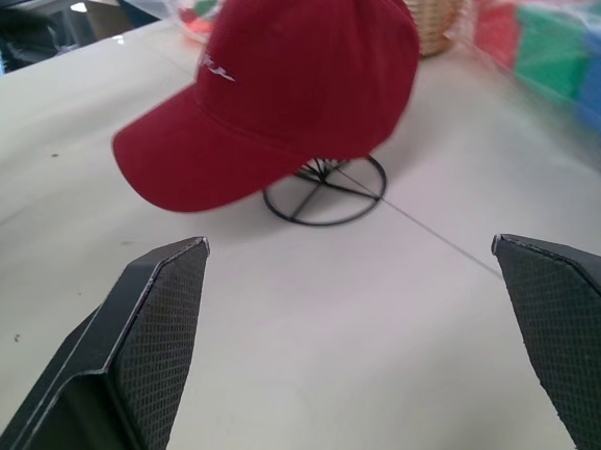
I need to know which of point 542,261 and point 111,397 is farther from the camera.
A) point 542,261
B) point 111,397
A

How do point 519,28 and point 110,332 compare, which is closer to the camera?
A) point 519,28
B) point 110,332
B

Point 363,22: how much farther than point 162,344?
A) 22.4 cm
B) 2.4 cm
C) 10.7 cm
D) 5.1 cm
A

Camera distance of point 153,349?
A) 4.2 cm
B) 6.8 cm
B

